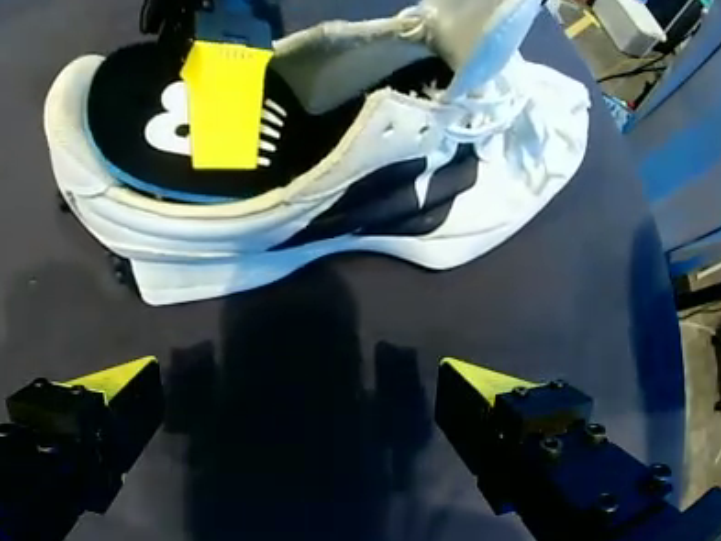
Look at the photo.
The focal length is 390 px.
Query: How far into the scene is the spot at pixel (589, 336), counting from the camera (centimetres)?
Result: Approximately 23cm.
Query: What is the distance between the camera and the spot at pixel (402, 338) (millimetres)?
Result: Approximately 205mm.
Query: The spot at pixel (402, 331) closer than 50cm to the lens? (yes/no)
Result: Yes.
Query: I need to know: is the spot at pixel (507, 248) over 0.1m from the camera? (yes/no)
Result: Yes.
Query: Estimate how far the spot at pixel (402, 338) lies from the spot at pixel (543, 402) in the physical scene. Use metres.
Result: Approximately 0.13m.
